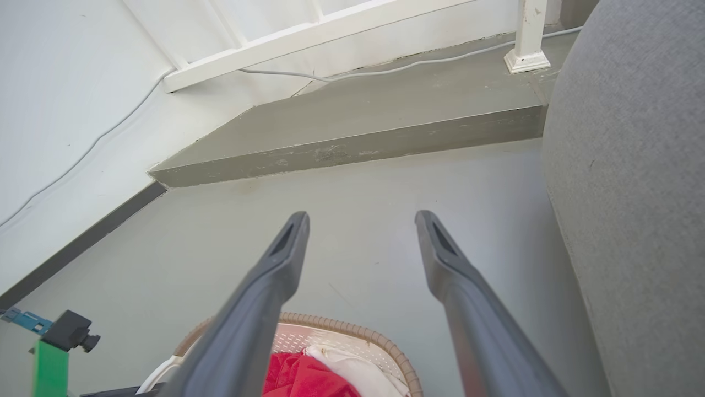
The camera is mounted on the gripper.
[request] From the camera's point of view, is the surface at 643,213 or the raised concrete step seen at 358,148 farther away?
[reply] the raised concrete step seen at 358,148
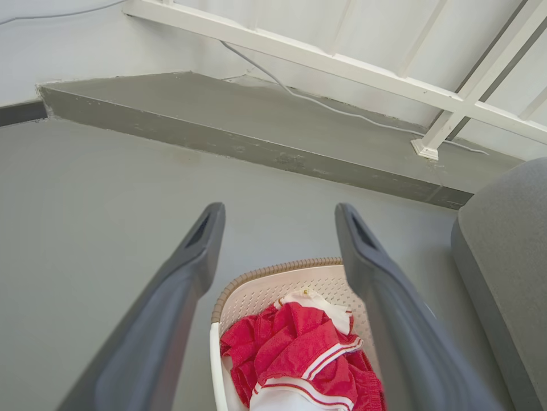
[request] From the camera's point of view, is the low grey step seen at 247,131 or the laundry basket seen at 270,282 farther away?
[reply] the low grey step
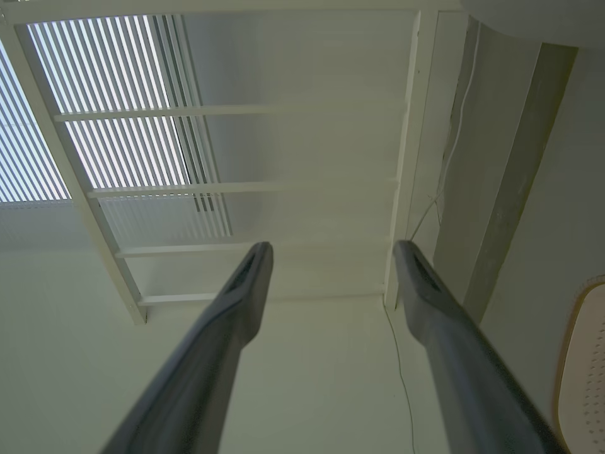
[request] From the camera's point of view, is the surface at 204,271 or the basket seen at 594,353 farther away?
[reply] the surface at 204,271
